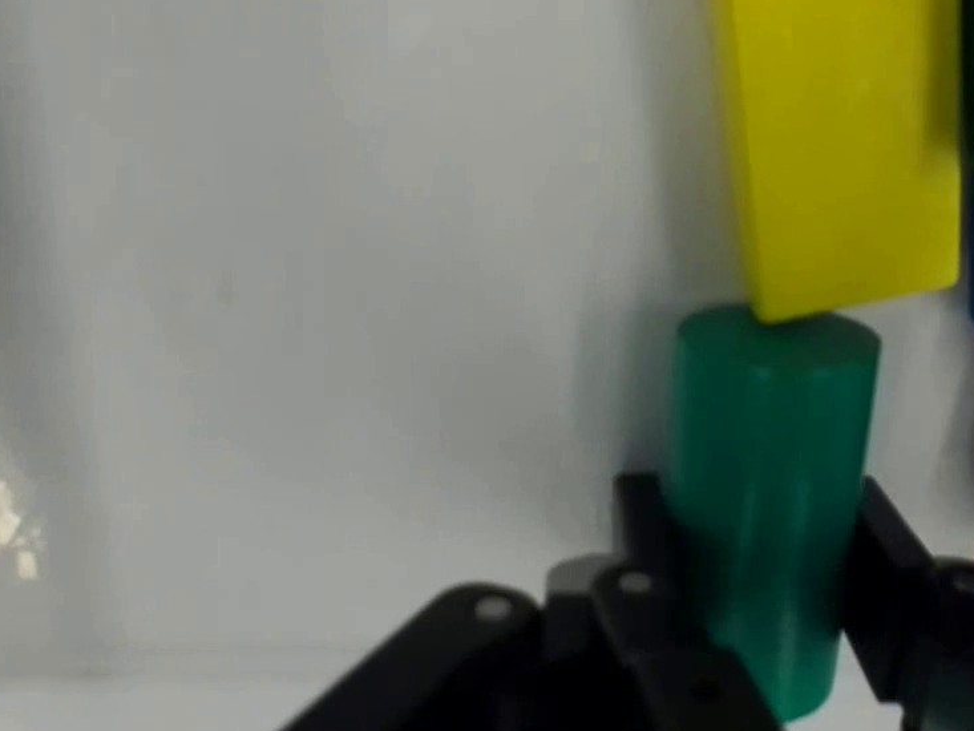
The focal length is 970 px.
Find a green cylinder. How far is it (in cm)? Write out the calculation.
Position in the image: (774, 391)
Edges: (667, 499), (851, 524)
Apparent size = sqrt((851 - 667)**2 + (524 - 499)**2) = 186 px
Physical size ~ 2.8 cm
Distance = focal length * physical size / apparent size = 970 * 2.8 / 186 = 14.6 cm
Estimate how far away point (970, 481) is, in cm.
17.4
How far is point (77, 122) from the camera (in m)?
0.14
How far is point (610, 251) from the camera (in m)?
0.15
